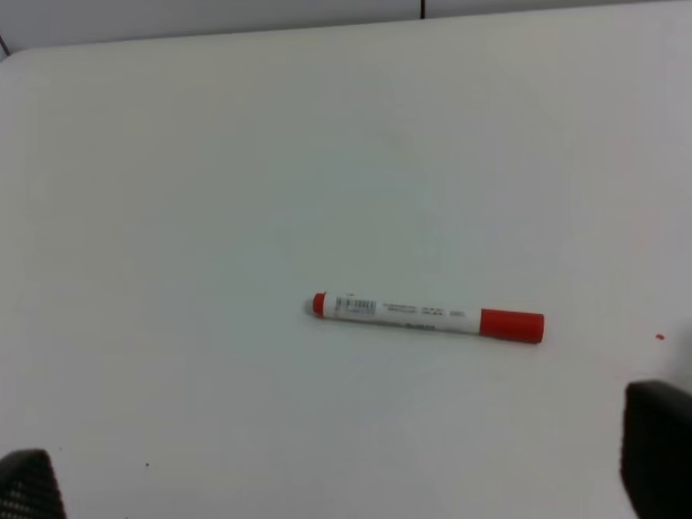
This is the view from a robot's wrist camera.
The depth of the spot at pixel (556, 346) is 0.41 m.
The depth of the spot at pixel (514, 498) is 0.35 m.
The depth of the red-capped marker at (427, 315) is 0.41 m.
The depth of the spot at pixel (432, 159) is 0.52 m.
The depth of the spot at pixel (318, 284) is 0.45 m.
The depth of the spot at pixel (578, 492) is 0.35 m.
